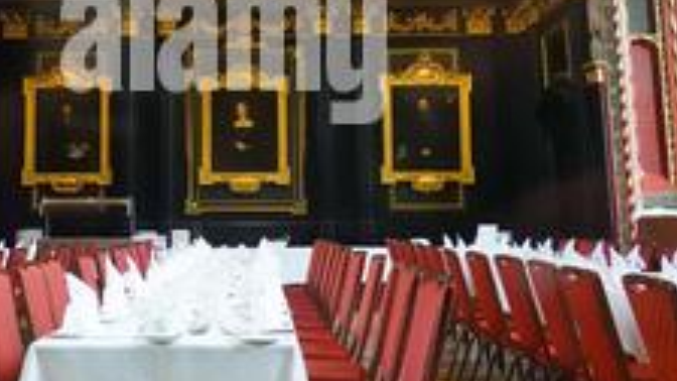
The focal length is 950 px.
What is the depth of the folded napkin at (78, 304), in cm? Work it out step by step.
Edges: (72, 273), (67, 333)
Real size ≈ 20.5 cm
Size in pixels = √((72 − 67)² + (333 − 273)²) = 60 px
Depth = focal length × real size ÷ size in pixels = 950 × 20.5 ÷ 60 = 324.6 cm
